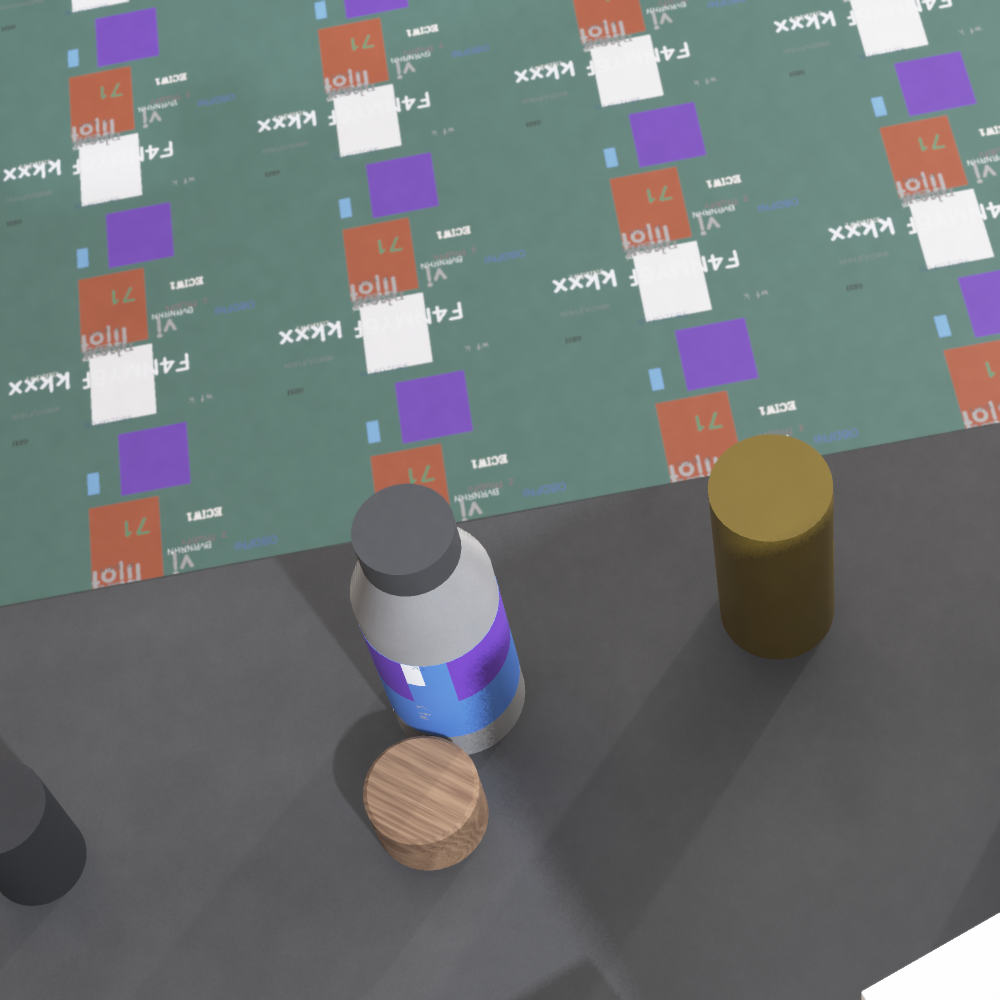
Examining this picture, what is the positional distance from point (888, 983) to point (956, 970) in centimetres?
1.4

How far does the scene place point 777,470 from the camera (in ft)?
2.225

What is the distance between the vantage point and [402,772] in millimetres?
704

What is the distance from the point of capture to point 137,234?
6.221ft

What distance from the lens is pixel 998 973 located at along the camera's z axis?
450 mm

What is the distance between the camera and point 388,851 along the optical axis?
712 millimetres

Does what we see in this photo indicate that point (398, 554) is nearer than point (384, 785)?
Yes

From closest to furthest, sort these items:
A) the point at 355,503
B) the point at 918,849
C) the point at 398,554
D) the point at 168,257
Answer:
the point at 398,554 → the point at 918,849 → the point at 355,503 → the point at 168,257

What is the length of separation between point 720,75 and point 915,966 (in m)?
1.519

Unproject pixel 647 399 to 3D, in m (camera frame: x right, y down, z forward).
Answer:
(0.113, -0.077, 1.748)

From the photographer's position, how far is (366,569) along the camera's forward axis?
0.647 metres

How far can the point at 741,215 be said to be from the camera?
5.985 ft

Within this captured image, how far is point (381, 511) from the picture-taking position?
2.137 feet

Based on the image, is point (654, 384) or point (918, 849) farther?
point (654, 384)

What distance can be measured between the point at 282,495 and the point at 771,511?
1.104m

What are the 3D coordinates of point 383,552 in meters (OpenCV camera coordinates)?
(-0.033, 0.015, 0.644)

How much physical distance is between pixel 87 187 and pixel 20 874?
51.23 inches
